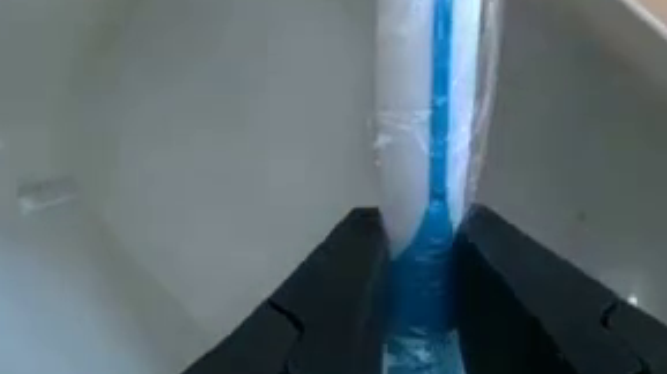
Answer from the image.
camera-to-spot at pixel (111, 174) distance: 210 mm
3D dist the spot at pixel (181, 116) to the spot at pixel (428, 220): 121 mm
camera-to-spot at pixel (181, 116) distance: 200 mm
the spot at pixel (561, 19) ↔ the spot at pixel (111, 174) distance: 126 mm
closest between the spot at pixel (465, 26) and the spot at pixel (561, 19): the spot at pixel (465, 26)
